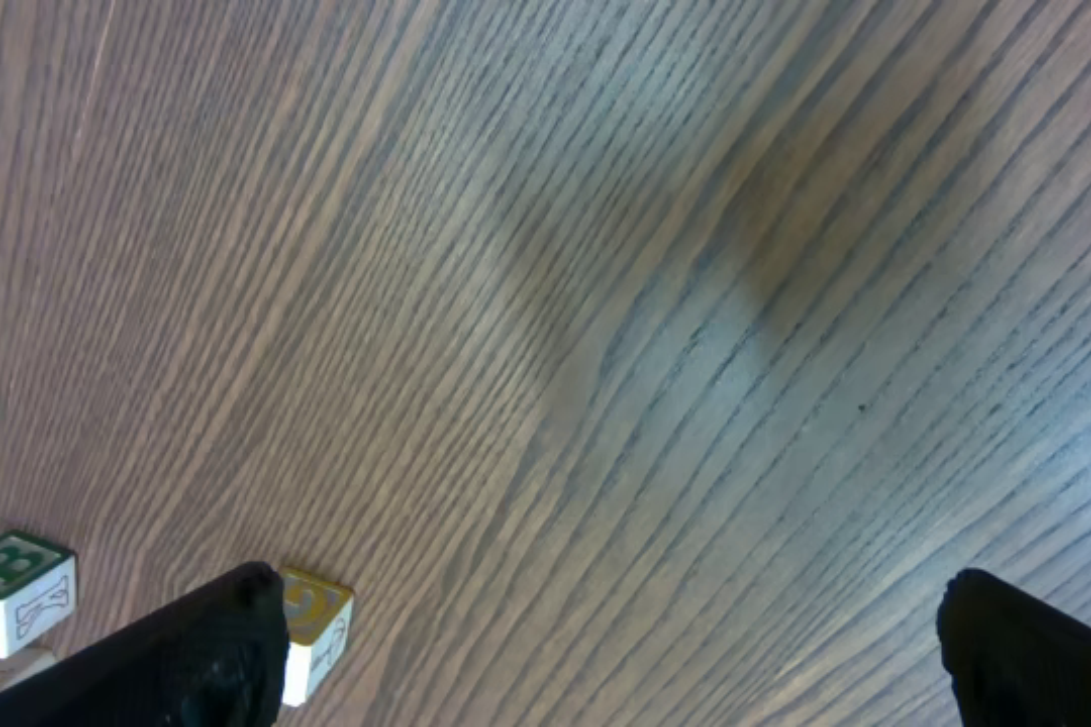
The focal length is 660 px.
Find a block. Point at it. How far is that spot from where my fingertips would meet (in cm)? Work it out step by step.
Where the fingertips would meet: pixel (627, 601), depth ≈ 9.5 cm
Block: pixel (31, 564), depth ≈ 25.8 cm
Ahead = object depth − fingertip depth = 25.8 − 9.5 = 16.3 cm
Right of the fingertips ≈ -23.7 cm
Down from the fingertips ≈ 4.6 cm
Total distance = √(ahead² + right² + down²) = √(16.3² + (-23.7)² + 4.6²) = 29.1 cm
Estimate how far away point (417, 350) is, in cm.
21.0
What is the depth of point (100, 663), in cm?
6.1
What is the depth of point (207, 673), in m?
0.07
